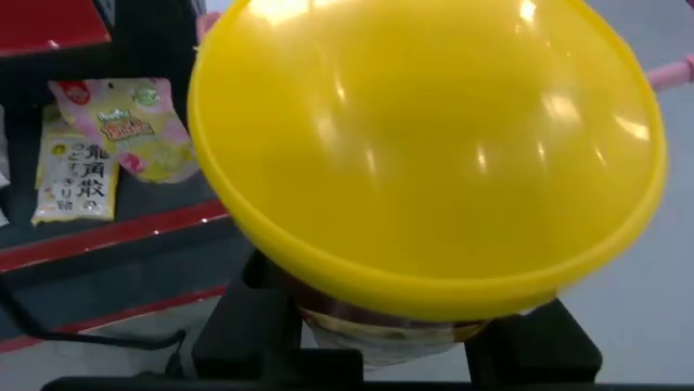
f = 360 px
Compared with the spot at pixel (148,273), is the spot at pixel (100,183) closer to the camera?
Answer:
yes
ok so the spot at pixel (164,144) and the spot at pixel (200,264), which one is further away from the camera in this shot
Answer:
the spot at pixel (200,264)
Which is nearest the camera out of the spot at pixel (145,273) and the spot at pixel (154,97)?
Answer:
the spot at pixel (154,97)
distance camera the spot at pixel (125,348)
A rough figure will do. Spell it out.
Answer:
nine hundred ninety-eight millimetres
